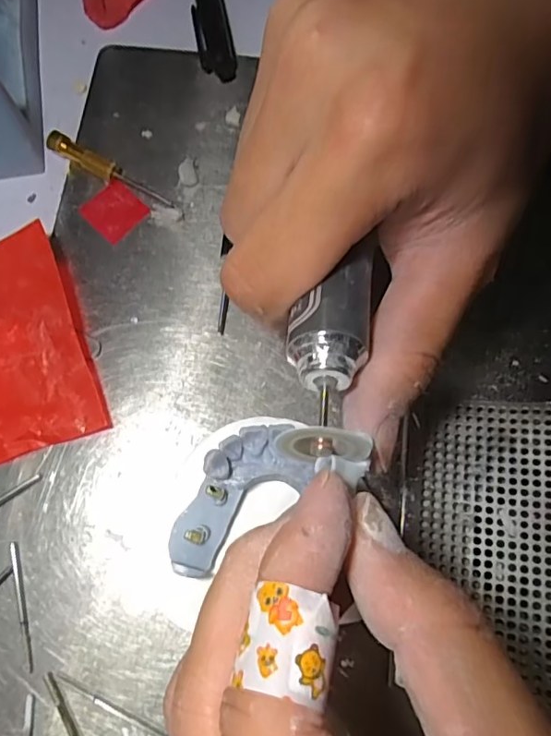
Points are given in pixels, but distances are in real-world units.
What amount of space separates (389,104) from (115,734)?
19.6 cm

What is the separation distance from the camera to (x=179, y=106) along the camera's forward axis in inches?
9.56

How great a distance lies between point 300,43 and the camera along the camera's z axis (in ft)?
0.409

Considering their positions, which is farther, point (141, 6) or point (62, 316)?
point (141, 6)

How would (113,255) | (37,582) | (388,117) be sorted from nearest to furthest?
(388,117), (37,582), (113,255)

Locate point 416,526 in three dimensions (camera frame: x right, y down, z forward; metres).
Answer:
(0.047, 0.054, 0.183)

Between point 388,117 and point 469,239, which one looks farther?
point 469,239

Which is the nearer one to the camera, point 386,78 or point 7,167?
point 386,78

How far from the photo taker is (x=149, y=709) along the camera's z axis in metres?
0.166

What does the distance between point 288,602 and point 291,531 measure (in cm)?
1.4

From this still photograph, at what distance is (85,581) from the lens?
0.586ft

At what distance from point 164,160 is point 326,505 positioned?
18.3 centimetres

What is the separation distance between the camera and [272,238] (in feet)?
0.429

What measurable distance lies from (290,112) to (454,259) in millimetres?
55

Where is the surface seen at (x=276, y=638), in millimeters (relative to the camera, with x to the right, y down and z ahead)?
(0, 47, 90)

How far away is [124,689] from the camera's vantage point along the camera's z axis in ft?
0.553

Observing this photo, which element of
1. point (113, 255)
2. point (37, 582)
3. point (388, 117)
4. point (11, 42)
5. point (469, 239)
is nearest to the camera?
point (388, 117)

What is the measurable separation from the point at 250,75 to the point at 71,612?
0.237 m

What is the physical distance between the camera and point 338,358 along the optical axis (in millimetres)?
129

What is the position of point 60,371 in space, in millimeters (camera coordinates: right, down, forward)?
(-81, 2, 195)

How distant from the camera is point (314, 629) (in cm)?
9.1

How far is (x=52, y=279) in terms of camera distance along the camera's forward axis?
202mm
